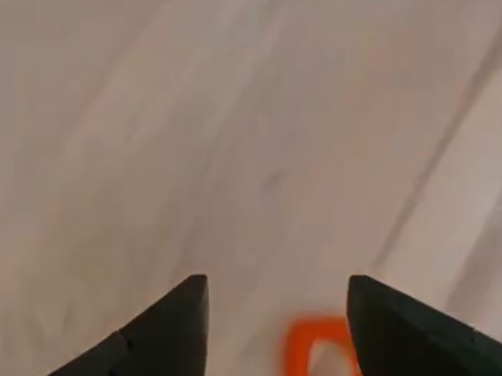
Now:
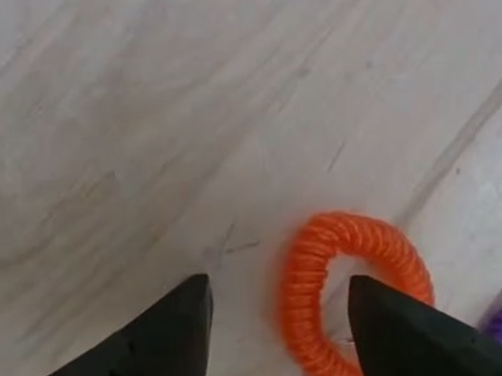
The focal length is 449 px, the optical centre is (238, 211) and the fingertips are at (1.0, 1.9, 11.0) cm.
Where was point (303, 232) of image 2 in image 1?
[292, 331]
